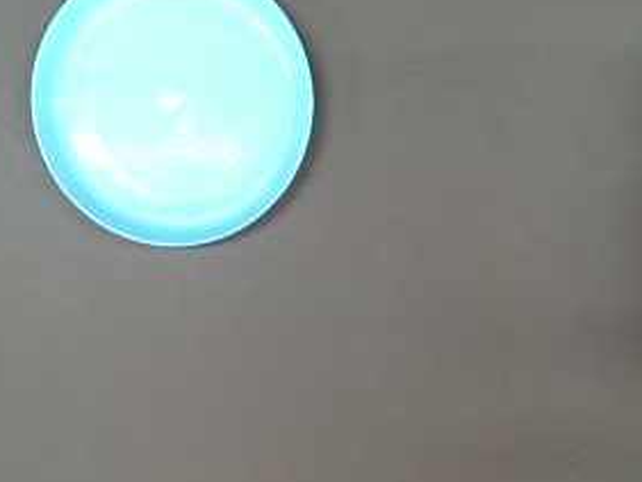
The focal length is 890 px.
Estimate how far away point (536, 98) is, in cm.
58.3
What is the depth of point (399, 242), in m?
0.601
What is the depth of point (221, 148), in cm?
58.8
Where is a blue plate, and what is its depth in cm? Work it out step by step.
Location: (174, 73)
Edges: (33, 101), (313, 101)
Apparent size = 313 - 33 = 280 px
Physical size ~ 18.4 cm
Distance from the camera = focal length * physical size / apparent size = 890 * 18.4 / 280 = 58.5 cm
